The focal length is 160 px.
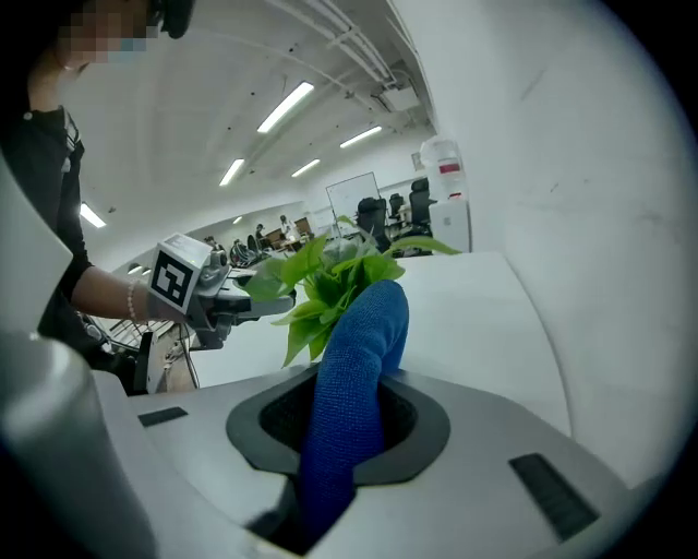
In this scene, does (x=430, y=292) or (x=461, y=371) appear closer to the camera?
(x=461, y=371)

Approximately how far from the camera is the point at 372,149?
14.763ft

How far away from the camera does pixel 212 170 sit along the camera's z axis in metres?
3.340

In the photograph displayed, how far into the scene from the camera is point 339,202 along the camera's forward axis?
403.6cm

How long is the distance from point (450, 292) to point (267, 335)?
416mm

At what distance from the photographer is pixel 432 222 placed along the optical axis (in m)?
1.200

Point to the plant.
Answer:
(326,277)

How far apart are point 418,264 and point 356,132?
5.541 meters

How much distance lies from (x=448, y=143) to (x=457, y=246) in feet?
2.568

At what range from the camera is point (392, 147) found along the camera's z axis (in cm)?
430.1

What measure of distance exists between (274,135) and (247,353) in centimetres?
492.5

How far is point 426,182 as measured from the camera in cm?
200.7

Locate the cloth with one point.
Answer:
(359,351)

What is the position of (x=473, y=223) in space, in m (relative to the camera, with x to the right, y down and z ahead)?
(0.900, -0.394, 0.956)

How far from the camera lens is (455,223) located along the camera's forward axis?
3.578 feet

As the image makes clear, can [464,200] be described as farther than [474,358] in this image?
Yes

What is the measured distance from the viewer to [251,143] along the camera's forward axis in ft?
10.092

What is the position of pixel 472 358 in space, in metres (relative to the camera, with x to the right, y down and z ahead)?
(0.162, 0.101, 0.168)
